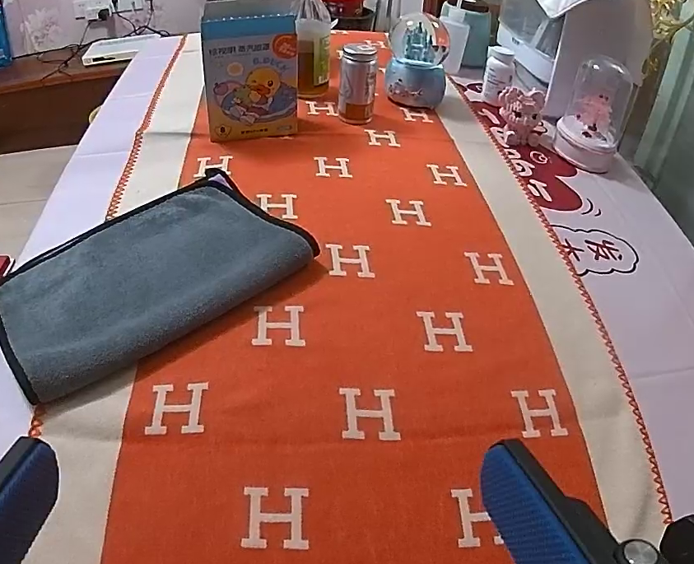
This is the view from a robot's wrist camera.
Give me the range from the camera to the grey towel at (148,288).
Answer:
441 mm.
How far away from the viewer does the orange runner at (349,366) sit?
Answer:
419 mm.
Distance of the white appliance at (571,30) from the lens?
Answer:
682 mm.
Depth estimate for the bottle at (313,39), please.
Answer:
709 mm.
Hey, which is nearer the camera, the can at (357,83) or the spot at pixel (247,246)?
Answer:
The spot at pixel (247,246).
